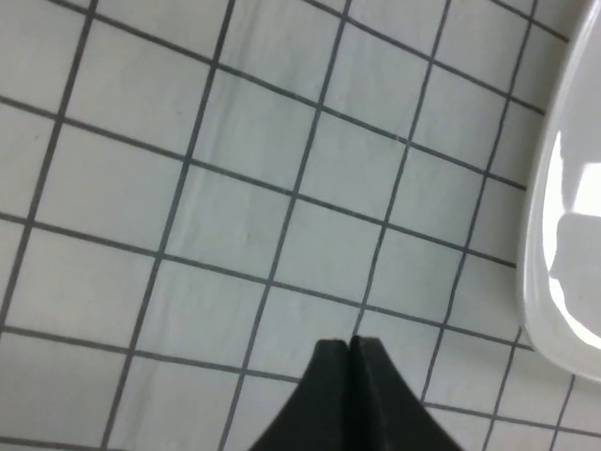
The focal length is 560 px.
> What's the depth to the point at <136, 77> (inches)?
Close to 8.7 in.
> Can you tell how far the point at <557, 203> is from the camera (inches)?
The camera is 11.1 in from the point at <557, 203>.
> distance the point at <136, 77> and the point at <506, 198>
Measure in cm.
Looks like 18.4 cm.
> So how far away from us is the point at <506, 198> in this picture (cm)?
That's 28.4 cm.
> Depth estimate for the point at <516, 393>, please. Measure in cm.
It's 29.8 cm away.
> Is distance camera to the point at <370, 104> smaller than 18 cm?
no
